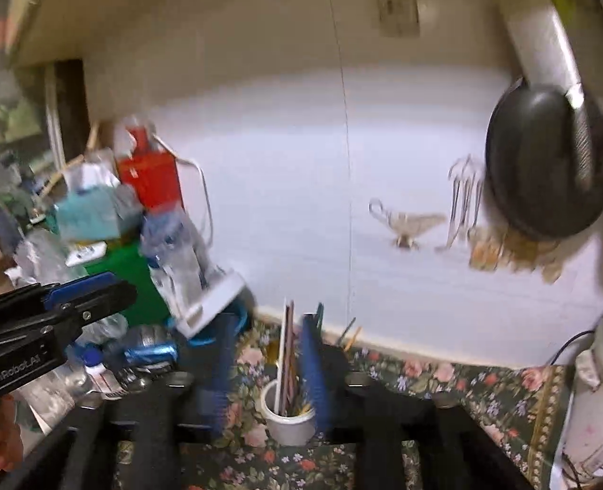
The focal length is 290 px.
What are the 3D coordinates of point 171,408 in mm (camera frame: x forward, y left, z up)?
(62, 33, -43)

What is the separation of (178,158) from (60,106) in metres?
0.582

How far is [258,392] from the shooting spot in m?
0.513

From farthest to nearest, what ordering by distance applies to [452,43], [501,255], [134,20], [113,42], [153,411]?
1. [113,42]
2. [134,20]
3. [501,255]
4. [452,43]
5. [153,411]

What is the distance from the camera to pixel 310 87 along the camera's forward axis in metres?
0.446

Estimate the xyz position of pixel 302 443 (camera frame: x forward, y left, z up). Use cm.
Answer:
(40.1, -1.3, -32.3)

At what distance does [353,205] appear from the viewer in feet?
1.645

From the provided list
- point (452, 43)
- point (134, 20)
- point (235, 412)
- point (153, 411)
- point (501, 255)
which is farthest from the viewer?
point (134, 20)

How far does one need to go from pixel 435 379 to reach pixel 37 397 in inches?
32.92

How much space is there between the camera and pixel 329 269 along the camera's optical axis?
0.574 metres

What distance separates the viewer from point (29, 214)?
0.656 metres

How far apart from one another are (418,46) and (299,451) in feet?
2.155

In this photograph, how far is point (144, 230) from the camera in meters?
0.542

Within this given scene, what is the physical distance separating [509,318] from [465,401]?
6.88 inches

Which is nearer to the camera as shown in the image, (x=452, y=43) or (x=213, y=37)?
(x=452, y=43)

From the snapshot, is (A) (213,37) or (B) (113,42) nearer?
(A) (213,37)

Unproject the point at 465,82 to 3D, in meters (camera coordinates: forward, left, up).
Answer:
(0.334, -0.250, 0.236)

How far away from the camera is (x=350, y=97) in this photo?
42.5 centimetres

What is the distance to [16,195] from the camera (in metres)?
0.608

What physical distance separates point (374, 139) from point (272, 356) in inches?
18.78

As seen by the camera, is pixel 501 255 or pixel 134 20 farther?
pixel 134 20

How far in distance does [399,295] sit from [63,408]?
2.304ft

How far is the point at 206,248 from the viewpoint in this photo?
28.17 inches
